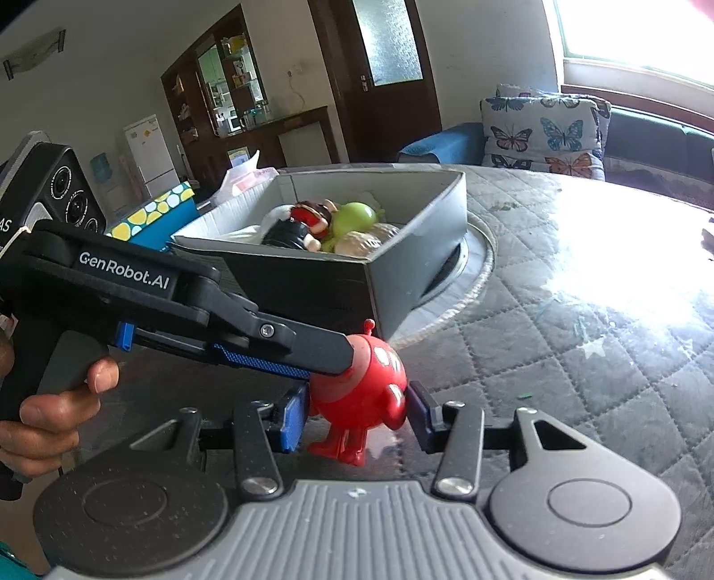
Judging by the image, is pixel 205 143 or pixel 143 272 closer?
pixel 143 272

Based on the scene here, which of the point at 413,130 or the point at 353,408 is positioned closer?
the point at 353,408

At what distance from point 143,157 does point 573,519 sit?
183.41 inches

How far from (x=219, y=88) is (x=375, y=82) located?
226.9 cm

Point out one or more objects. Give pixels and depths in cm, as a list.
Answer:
- open cardboard box (414, 249): 23.6 cm
- butterfly cushion (544, 133): 118.1 cm

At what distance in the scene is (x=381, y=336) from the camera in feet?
0.763

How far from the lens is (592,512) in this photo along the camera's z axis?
0.040m

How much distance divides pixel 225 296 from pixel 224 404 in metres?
0.148

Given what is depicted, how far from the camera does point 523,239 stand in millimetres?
308

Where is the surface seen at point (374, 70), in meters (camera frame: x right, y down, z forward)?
(0.147, -1.921, 2.177)

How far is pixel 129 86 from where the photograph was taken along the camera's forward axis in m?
2.969

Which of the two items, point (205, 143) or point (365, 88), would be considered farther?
point (205, 143)

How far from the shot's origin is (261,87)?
2.538 meters

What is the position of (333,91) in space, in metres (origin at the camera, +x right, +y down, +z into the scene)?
(-0.179, -1.695, 2.192)

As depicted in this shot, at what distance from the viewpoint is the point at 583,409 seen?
0.503 feet

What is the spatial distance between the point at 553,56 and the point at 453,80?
0.656 m

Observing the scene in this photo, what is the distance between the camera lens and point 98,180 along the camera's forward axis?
124.36 inches

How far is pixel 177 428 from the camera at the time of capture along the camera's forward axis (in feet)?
0.249
